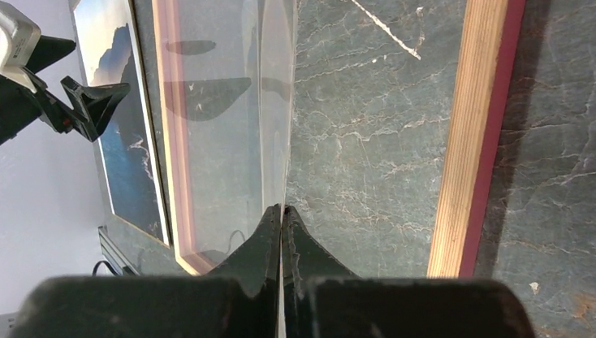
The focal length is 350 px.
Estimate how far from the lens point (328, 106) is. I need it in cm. Approximately 23.4 cm.
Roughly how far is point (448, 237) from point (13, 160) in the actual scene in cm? The distance is about 88.4 cm.
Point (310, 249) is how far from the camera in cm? 9.5 cm from the camera.
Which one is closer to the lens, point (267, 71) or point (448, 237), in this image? Going with point (448, 237).
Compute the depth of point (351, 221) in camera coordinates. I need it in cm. 23.8 cm.
